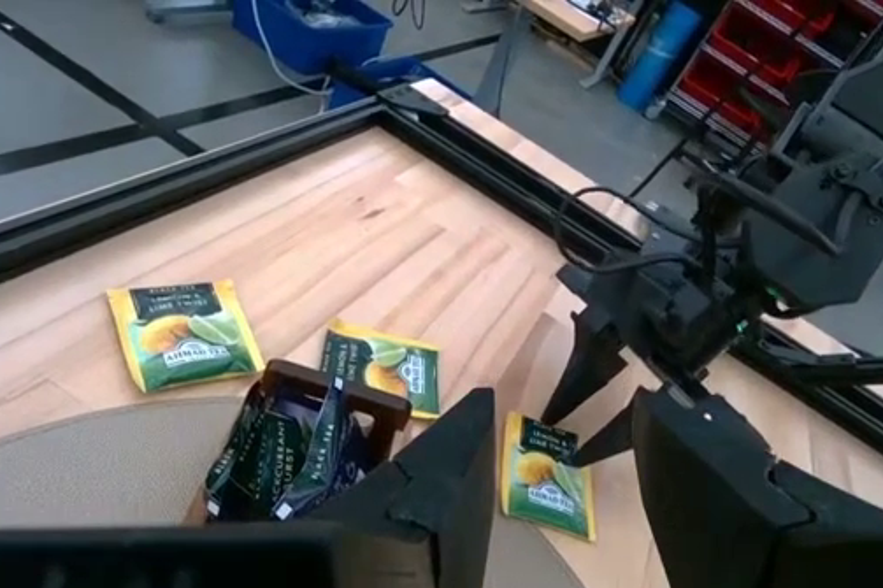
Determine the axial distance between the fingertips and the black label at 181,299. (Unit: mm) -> 220
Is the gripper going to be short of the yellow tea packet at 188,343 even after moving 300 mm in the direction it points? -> no
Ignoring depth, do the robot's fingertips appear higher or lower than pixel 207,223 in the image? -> lower
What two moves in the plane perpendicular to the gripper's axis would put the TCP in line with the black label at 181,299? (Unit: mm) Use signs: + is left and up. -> +207, -46
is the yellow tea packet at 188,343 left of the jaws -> yes
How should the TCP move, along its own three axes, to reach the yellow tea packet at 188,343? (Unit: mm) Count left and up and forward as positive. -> +191, -62, +191
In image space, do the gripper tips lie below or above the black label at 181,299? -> below
